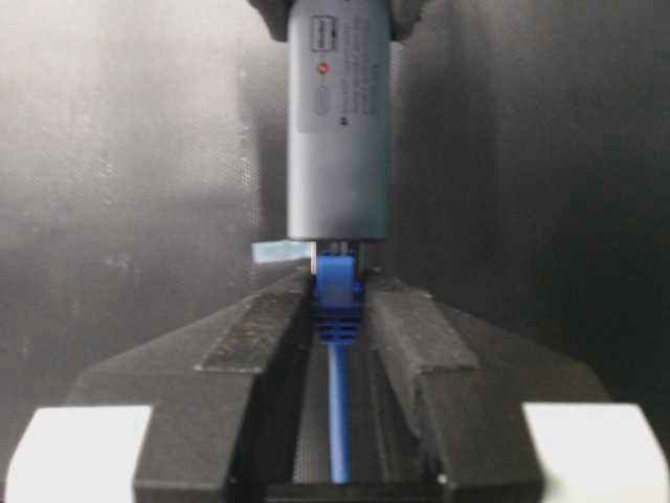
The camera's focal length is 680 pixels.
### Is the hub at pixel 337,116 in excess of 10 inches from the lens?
No

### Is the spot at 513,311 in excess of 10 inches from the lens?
No

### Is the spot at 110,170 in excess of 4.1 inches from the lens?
Yes

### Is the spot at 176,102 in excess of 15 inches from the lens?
No

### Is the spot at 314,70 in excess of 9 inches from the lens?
No

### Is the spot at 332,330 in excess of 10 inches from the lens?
No

